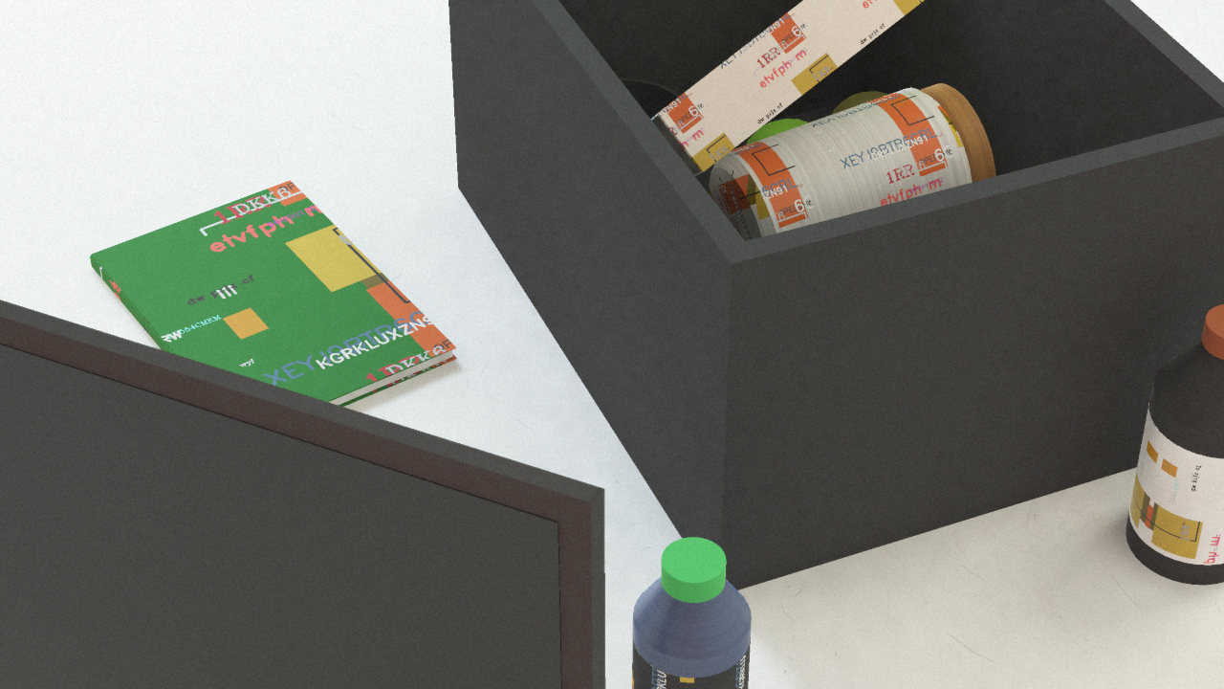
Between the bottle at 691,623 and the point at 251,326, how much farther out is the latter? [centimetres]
31
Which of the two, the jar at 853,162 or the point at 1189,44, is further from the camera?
point at 1189,44
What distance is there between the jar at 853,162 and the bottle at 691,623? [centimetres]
29
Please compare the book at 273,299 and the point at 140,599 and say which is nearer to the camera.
point at 140,599
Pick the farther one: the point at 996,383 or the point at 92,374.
point at 996,383
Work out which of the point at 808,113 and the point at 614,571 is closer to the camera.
point at 614,571
